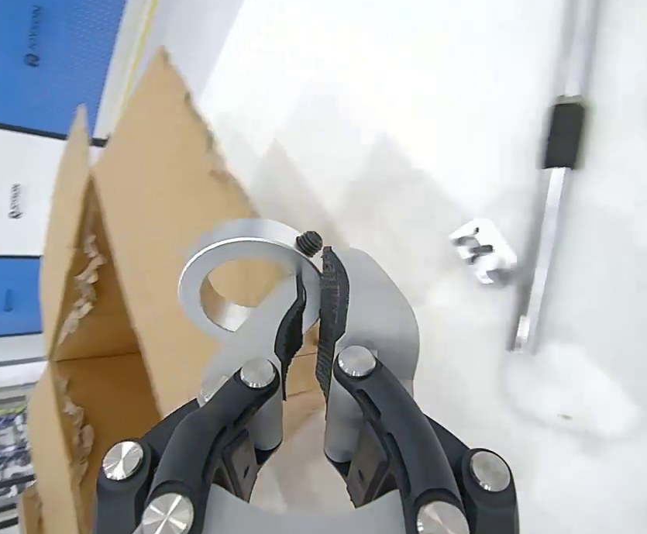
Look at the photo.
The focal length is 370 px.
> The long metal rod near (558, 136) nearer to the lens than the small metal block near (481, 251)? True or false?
true
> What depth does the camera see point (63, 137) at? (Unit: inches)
109.1 in
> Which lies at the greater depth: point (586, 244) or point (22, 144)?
point (22, 144)
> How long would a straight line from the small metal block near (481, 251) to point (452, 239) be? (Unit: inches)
0.9 in
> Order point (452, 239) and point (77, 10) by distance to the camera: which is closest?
point (452, 239)
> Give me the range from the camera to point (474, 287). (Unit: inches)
9.3 in
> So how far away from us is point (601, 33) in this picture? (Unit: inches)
7.3 in
